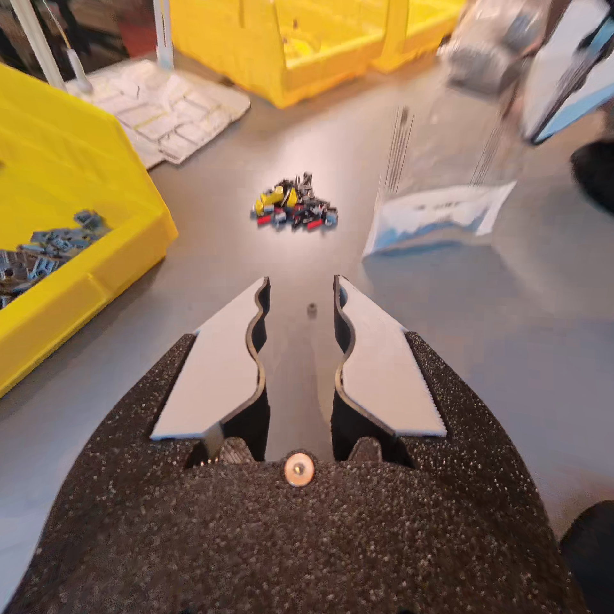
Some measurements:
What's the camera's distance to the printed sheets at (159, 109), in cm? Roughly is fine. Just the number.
31

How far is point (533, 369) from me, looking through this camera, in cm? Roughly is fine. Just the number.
19

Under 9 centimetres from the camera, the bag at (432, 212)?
No

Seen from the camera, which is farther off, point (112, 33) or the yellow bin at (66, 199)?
point (112, 33)

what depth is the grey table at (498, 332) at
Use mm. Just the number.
201

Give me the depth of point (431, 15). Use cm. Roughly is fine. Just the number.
48

